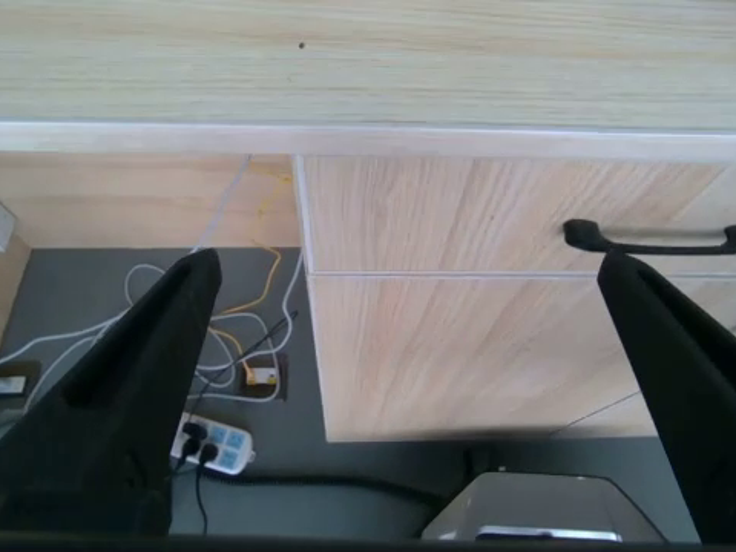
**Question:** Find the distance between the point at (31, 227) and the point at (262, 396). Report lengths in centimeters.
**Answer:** 55.5 cm

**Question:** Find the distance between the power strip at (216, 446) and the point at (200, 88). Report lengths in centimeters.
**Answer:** 80.8 cm

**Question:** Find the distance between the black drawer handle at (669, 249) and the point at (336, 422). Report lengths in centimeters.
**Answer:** 56.2 cm

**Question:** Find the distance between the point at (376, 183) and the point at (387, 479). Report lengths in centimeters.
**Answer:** 78.6 cm

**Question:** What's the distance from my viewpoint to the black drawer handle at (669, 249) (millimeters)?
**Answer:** 292 mm

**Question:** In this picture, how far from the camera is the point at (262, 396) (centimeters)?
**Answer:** 96.2 cm

